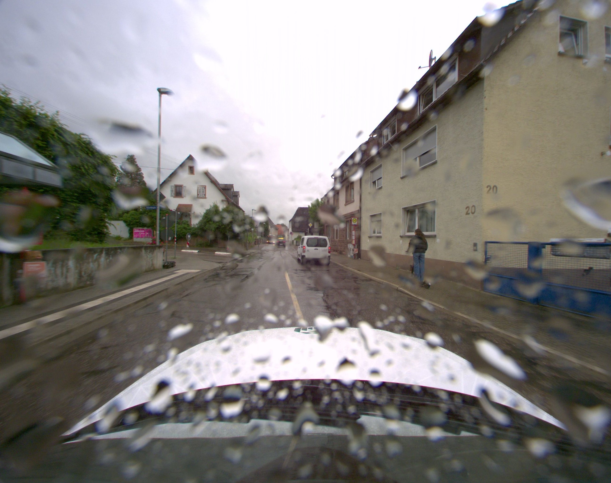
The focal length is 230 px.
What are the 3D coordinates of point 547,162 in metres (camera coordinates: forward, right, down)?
(7.26, 7.54, -2.45)

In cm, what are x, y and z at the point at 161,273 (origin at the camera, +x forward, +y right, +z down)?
(921, -597, 133)

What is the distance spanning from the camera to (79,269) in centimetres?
614

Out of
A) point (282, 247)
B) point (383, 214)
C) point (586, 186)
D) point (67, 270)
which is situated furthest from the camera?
point (282, 247)

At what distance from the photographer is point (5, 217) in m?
6.23

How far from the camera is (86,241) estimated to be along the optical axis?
26.5ft

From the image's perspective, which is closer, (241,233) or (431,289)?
(431,289)

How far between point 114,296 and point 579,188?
45.8ft

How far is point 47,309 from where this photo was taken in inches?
178

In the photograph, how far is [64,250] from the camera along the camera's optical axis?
5.76 m

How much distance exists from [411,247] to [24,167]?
28.8ft

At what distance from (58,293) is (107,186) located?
18.3 feet

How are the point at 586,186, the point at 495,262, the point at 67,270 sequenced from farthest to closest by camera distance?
the point at 586,186
the point at 495,262
the point at 67,270

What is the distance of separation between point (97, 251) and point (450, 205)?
11.5m

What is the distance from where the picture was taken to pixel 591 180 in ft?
24.8

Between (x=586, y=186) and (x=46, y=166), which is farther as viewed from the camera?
(x=586, y=186)

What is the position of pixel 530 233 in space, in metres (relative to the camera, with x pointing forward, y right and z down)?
(7.19, 6.95, -0.21)

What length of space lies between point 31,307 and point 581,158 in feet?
50.4

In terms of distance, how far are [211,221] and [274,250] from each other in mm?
9805

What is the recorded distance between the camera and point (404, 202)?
11.1m

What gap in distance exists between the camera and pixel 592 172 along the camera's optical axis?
750 cm

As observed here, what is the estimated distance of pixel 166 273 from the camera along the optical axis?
9.34 metres

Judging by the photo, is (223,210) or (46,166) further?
(223,210)
